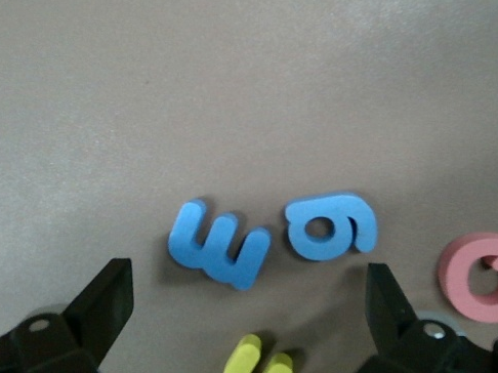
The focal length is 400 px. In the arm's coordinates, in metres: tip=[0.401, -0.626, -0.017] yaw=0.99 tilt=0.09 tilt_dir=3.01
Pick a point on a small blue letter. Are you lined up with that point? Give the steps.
Small blue letter: pixel (208, 257)
Spot straight below the gripper: (249, 281)
Offset right in the picture: about -0.013 m
Offset up in the picture: about 0.015 m
Picture right, in the arm's axes = (cos(yaw), sin(yaw)) = (cos(0.99), sin(0.99)) = (0.549, 0.836)
Picture up, in the arm's axes = (-sin(yaw), cos(yaw)) = (-0.836, 0.549)
Move = offset right * picture right + offset up * picture up = -0.013 * (0.549, 0.836) + 0.015 * (-0.836, 0.549) = (-0.020, -0.003) m
New position = tip + move = (0.401, -0.626) + (-0.020, -0.003) = (0.381, -0.629) m
Length of the move = sqrt((-0.020)^2 + (-0.003)^2) = 0.02022 m
Lined up (within 0.02 m)? 0.02022 >= 0.02, so no
